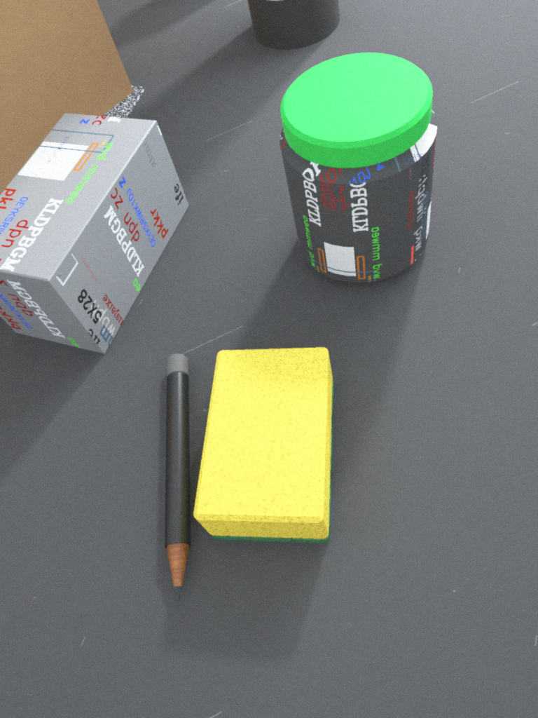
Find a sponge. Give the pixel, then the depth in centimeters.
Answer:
(268,446), 26.0 centimeters

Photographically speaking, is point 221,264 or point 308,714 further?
point 221,264

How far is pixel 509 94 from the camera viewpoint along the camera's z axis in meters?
0.41

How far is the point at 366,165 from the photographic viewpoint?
0.27 metres

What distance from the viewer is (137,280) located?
36.6 cm

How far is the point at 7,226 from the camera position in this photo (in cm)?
32.0

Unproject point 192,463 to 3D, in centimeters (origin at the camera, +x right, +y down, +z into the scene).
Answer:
(-4.0, 5.4, 30.1)

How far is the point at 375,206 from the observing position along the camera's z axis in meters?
0.29

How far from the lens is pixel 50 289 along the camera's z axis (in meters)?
0.30

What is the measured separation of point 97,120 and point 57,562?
0.852ft

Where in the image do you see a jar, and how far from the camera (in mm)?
[360,164], 270 mm

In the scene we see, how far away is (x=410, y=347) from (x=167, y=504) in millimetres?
152

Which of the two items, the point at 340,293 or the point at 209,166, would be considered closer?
the point at 340,293

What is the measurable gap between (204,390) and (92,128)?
7.02 inches

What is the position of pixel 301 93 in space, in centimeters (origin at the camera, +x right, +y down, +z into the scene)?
(1.6, -13.2, 28.7)

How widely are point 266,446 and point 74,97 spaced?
35.2cm

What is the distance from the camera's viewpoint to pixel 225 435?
26.7 centimetres

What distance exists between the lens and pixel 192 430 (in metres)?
0.31

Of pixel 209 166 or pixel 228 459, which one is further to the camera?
pixel 209 166
